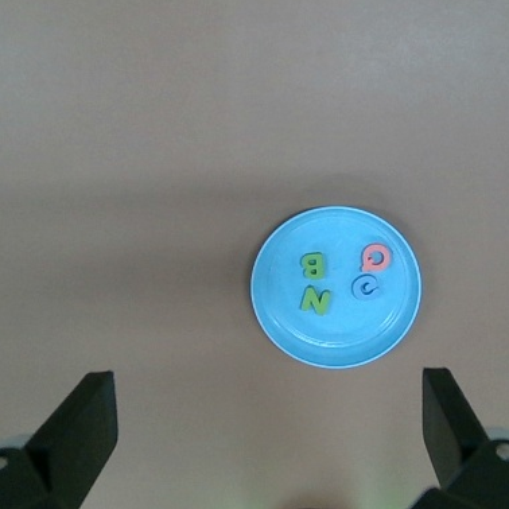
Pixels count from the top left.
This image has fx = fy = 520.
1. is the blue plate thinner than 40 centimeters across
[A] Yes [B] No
[A] Yes
